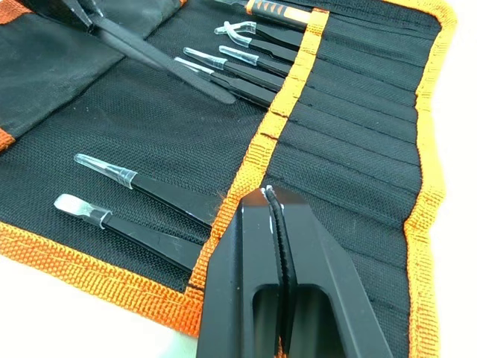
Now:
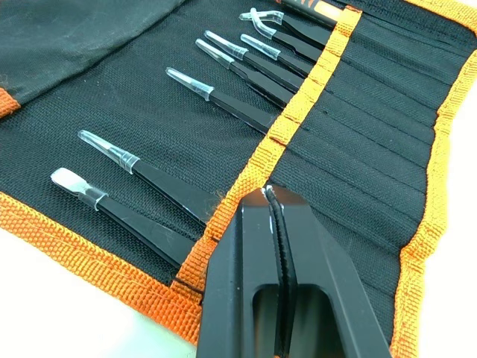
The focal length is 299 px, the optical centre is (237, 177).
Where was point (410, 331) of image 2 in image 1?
[427, 299]
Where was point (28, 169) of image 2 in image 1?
[28, 199]
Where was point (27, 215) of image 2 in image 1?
[36, 243]
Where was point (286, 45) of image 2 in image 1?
[263, 51]
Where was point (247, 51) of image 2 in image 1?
[226, 60]
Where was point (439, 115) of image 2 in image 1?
[418, 95]
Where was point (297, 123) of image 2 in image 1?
[285, 117]
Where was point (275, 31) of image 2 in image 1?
[250, 39]
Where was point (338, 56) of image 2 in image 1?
[314, 54]
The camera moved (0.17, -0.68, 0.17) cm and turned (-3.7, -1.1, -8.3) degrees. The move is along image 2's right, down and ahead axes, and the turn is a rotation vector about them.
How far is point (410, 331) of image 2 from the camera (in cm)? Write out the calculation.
Match in image 1: (427, 299)
Lens distortion: small
Corrected for the turn = (427, 299) rotated by (3.7, 1.1, 8.3) degrees = (412, 304)
Disparity in y = 304 - 331 = -27 px
Pixels from centre = 304 - 177 = 127 px
Depth = (focal length * move down - pixels from centre * move ahead) / disparity = (299 * (-0.68) - 127 * 0.17) / (-27) = (-203.32 - 21.59) / (-27) = -224.91 / (-27) = 8.3 cm
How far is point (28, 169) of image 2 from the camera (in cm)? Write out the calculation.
Match in image 1: (28, 199)
Lens distortion: small
Corrected for the turn = (28, 199) rotated by (3.7, 1.1, 8.3) degrees = (37, 150)
Disparity in y = 150 - 169 = -19 px
Pixels from centre = 150 - 177 = -27 px
Depth = (focal length * move down - pixels from centre * move ahead) / disparity = (299 * (-0.68) - (-27) * 0.17) / (-19) = (-203.32 - (-4.59)) / (-19) = -198.73 / (-19) = 10.5 cm
